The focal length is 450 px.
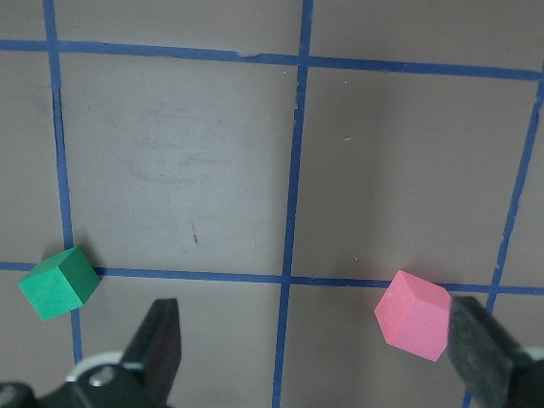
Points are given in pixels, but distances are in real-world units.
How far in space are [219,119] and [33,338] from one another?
1.136 feet

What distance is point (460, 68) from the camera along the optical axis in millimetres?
430

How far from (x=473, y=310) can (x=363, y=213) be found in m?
0.355

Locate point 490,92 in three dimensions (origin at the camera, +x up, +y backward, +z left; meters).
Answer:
(0.111, -0.438, -0.217)

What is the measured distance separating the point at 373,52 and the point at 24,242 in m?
0.419

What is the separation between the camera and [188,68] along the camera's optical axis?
1.421 feet

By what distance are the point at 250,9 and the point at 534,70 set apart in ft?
0.926

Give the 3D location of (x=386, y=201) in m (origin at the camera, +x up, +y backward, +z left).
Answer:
(0.003, -0.477, -0.122)

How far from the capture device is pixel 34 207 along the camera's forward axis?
48.1 cm

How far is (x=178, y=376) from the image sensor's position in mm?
554

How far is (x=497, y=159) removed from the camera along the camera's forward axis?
0.460m

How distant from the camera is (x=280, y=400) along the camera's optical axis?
0.565m

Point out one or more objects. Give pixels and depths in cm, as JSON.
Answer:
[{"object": "green cube", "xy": [59, 282], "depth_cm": 45.4}, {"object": "pink cube", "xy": [414, 314], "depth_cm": 45.1}]

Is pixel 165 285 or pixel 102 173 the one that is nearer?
pixel 102 173

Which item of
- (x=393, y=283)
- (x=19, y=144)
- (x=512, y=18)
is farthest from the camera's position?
(x=393, y=283)

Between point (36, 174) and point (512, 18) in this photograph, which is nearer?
point (512, 18)

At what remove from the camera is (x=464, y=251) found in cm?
49.5

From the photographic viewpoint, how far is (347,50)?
42.6 centimetres
